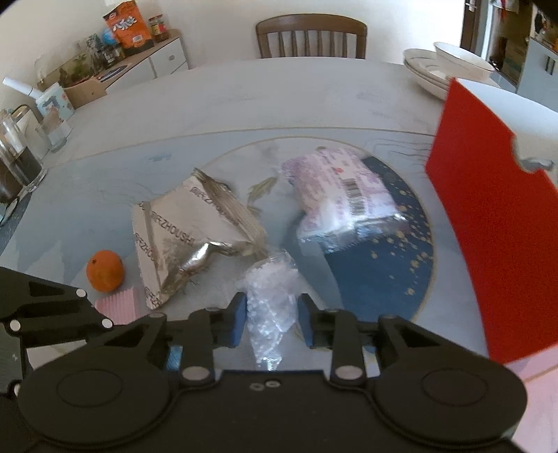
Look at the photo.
Q: For the log: distance between point x=312, y=226 and point x=494, y=222?
[a] 0.07 m
[b] 0.14 m
A: b
Q: From where the camera is, is point x=105, y=84 the more distant one compared to point x=312, y=226?
[a] Yes
[b] No
A: a
Q: point x=413, y=313 vs point x=340, y=52, which is further away
[a] point x=340, y=52
[b] point x=413, y=313
A: a
Q: Need the farther of point x=494, y=222 and point x=447, y=270 from the camera.
[a] point x=447, y=270
[b] point x=494, y=222
A: a
Q: What is the direct line distance between point x=355, y=208 and point x=447, y=270?
[a] 0.04 m
[b] 0.02 m
[c] 0.10 m
[d] 0.21 m
A: c
